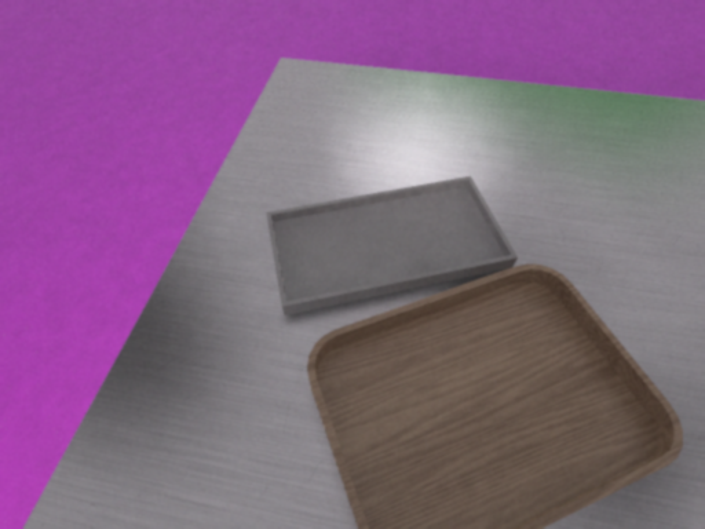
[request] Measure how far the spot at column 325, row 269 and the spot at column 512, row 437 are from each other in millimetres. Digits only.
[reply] 200
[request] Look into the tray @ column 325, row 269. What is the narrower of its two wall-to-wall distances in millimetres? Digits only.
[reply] 99
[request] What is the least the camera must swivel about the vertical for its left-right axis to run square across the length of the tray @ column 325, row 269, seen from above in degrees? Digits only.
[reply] 77
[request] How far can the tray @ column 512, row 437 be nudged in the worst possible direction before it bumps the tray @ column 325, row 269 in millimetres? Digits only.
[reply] 13
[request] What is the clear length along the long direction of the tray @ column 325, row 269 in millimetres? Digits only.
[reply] 203
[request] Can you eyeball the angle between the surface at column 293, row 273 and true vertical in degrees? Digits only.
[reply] 90
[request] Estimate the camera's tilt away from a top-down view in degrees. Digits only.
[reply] 36
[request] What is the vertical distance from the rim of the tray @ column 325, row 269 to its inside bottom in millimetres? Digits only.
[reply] 11
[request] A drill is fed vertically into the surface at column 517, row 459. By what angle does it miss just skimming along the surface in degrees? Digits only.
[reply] 90
